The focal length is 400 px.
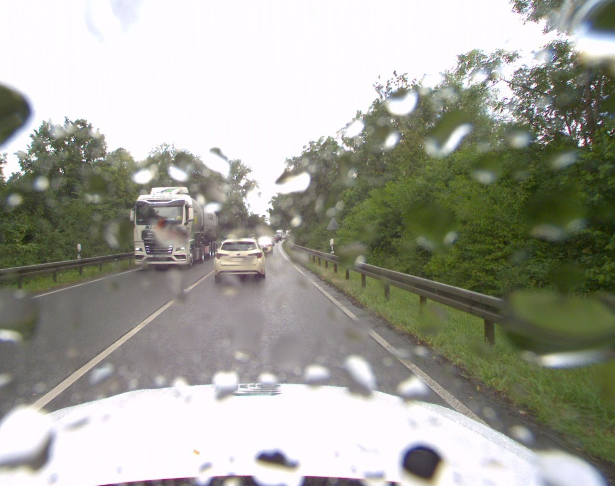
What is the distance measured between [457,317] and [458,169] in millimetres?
9979

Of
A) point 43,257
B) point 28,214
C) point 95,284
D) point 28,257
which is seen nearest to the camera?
point 95,284

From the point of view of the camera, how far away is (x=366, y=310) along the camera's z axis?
27.2 ft

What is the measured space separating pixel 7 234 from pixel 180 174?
32367 mm

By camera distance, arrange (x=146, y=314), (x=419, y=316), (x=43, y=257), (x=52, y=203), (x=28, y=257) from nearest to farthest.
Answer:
(x=419, y=316), (x=146, y=314), (x=28, y=257), (x=43, y=257), (x=52, y=203)

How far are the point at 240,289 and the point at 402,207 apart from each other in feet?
25.6

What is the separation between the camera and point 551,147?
385 inches

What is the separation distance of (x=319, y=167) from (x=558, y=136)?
3375 cm

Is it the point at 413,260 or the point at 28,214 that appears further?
the point at 28,214

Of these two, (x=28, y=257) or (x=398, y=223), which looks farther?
(x=398, y=223)

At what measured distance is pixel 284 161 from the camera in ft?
141

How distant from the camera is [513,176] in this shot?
1166 centimetres

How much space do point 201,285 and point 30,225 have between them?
9530mm

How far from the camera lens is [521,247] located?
1015 cm

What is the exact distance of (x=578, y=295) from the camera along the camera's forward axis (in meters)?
8.28

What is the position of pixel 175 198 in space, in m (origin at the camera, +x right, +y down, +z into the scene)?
(-6.40, -2.09, 18.40)

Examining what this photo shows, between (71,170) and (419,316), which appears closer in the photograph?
(419,316)

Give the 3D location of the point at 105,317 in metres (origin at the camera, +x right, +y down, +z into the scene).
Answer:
(-3.87, 1.41, 7.13)

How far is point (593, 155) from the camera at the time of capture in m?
7.93

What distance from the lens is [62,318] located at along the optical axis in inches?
274

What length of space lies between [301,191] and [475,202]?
32.2 metres

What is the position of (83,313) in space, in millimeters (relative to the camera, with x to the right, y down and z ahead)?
(-4625, 1436, 7647)

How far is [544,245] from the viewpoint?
10215 millimetres
